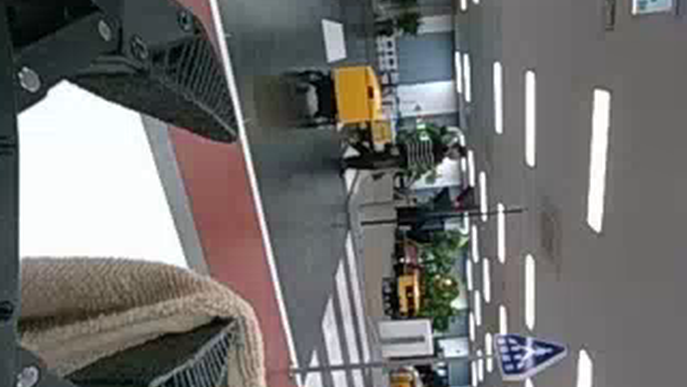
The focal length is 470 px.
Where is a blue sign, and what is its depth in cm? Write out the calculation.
Location: (527, 353)
Edges: (497, 356), (565, 356)
Span in the image = 565 - 497 = 68 px
Physical span ≈ 47.8 cm
Distance from the camera = focal length * physical span / span in the image = 470 * 47.8 / 68 = 330.4 cm
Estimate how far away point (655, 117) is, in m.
3.106
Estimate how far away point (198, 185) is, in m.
2.308
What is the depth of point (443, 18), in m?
13.415
